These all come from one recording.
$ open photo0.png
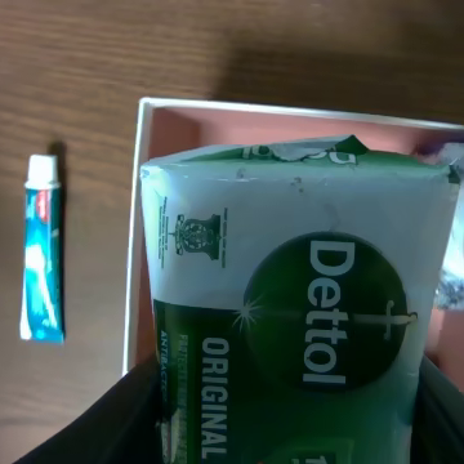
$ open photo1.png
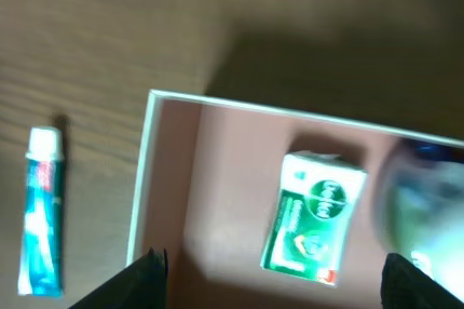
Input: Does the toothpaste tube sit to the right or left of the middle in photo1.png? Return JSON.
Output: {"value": "left"}
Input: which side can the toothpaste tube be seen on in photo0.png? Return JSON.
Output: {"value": "left"}
